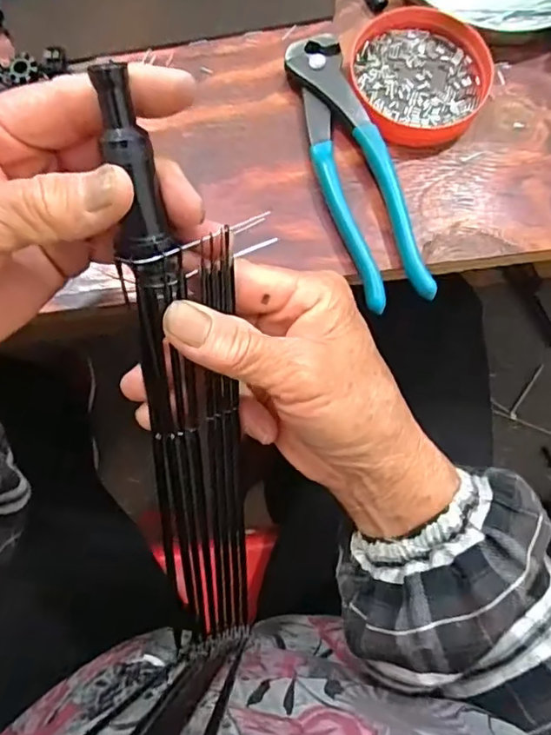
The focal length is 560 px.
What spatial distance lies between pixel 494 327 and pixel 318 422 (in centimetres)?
108.1

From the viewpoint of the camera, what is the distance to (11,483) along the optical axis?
255 mm

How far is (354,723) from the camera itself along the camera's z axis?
236mm

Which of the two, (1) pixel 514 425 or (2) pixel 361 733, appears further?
(1) pixel 514 425

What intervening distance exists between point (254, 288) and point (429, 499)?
118mm

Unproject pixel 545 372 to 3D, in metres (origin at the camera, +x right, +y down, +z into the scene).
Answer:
(0.556, 0.010, 1.154)

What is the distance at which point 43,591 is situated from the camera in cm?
43.5

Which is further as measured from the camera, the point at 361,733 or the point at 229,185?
the point at 229,185

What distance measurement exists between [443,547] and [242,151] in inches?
9.35

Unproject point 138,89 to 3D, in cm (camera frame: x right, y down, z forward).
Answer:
(-4.7, -9.5, 19.2)

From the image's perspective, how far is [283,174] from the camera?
32.2 cm

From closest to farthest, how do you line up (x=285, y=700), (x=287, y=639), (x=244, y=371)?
(x=244, y=371) → (x=285, y=700) → (x=287, y=639)

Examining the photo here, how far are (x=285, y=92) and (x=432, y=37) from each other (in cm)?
9.8

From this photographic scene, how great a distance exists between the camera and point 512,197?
324 mm

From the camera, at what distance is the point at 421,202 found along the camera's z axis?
12.61 inches

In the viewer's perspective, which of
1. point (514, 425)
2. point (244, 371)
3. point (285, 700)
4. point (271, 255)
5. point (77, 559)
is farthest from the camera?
point (514, 425)

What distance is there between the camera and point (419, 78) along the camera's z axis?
1.098ft

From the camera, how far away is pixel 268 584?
19.34 inches

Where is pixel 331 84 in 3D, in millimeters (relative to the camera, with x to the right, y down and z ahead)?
(32, -162, 321)

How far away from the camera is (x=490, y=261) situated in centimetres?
31.5

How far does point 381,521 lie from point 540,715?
0.102 m

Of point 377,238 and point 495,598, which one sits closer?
point 495,598

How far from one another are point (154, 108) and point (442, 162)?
7.62 inches
